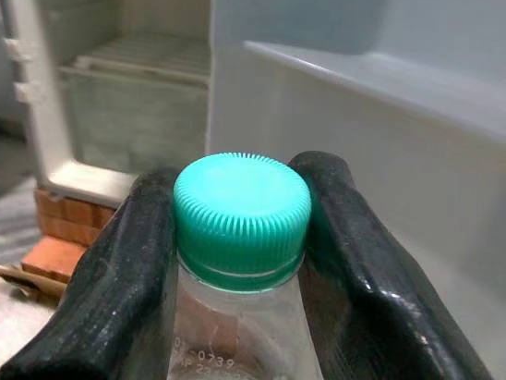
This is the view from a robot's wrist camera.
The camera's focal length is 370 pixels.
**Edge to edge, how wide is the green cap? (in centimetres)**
2.6

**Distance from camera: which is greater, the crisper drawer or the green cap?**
crisper drawer

